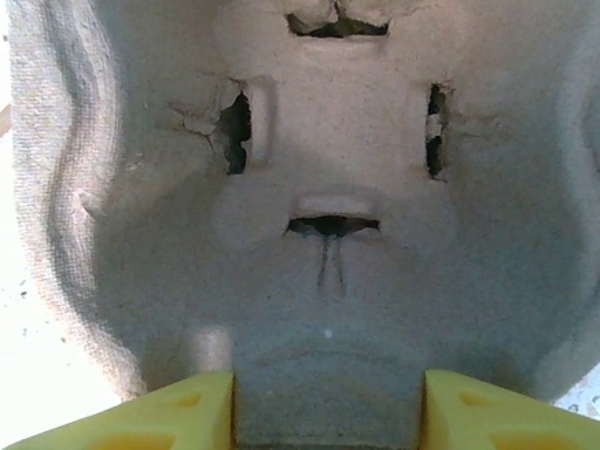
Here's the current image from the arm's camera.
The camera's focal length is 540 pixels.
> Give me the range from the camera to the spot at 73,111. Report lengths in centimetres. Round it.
Maybe 8cm.
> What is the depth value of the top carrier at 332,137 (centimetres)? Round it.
12cm or so.
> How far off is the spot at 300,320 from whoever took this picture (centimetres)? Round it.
It's roughly 9cm from the lens.
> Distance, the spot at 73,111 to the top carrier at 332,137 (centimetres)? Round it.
The distance is about 6cm.
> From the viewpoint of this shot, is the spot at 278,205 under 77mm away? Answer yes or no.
No.
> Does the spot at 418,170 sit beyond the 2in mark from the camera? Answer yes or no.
Yes.
